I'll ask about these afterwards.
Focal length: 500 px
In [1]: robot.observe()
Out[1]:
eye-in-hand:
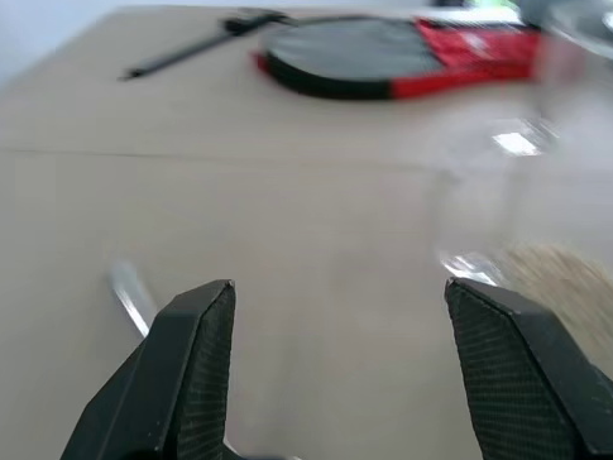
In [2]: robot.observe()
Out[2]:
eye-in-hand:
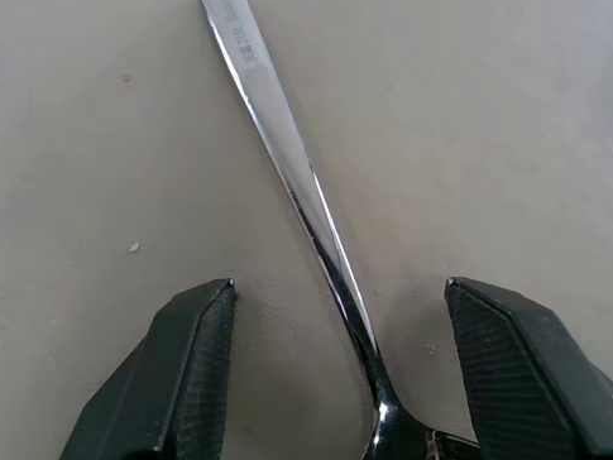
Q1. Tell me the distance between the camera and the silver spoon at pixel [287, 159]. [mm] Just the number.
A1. 113

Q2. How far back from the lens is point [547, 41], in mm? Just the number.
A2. 129

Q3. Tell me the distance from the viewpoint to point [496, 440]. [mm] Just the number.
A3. 75

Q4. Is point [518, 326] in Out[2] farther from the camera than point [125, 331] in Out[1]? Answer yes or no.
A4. No

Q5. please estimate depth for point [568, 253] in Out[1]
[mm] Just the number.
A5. 225

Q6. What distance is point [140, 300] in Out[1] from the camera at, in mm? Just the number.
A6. 214

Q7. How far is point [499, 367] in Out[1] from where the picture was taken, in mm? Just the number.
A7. 76

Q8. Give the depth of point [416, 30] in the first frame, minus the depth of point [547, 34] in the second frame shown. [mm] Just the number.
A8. 357

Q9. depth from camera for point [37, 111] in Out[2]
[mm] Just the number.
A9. 115

